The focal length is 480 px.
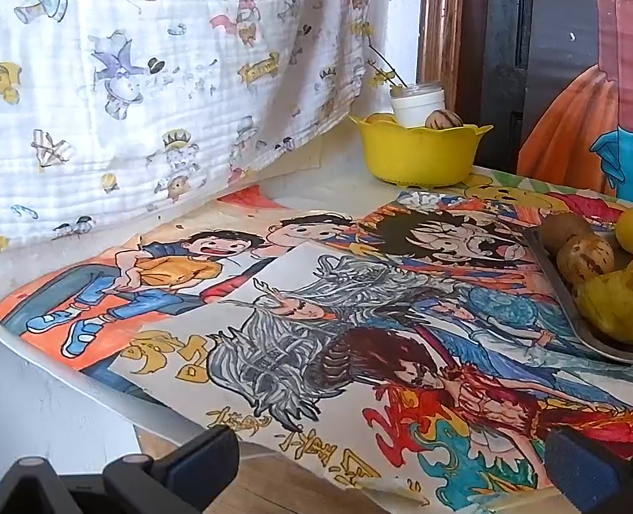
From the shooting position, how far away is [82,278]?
35.9 centimetres

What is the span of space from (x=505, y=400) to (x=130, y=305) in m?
0.25

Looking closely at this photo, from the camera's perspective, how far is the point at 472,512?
158 mm

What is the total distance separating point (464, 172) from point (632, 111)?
493 mm

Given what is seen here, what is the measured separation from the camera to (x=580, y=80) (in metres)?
0.86

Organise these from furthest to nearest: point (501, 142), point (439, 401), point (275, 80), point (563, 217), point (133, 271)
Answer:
1. point (501, 142)
2. point (275, 80)
3. point (563, 217)
4. point (133, 271)
5. point (439, 401)

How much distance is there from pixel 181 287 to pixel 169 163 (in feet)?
0.40

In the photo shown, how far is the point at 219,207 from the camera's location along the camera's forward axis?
0.54m

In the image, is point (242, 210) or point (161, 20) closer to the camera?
point (161, 20)

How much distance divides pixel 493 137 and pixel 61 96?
0.91m

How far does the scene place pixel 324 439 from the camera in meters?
0.18

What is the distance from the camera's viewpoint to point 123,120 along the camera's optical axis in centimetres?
36.4

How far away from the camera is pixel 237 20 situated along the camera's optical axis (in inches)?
17.39

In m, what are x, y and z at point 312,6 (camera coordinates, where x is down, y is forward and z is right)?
(-0.343, 0.594, -0.017)

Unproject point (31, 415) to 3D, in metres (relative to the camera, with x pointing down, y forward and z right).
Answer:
(0.125, 0.345, -0.251)

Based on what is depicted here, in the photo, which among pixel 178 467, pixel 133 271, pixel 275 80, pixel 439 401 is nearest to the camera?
pixel 178 467

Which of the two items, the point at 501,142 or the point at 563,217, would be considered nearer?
the point at 563,217

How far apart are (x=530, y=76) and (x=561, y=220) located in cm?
64.6

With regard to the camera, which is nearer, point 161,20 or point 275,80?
point 161,20

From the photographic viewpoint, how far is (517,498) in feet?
0.54

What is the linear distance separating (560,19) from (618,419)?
37.13 inches

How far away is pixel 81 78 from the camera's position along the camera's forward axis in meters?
0.32

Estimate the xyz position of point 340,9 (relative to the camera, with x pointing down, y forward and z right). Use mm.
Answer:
(-357, 627, 22)
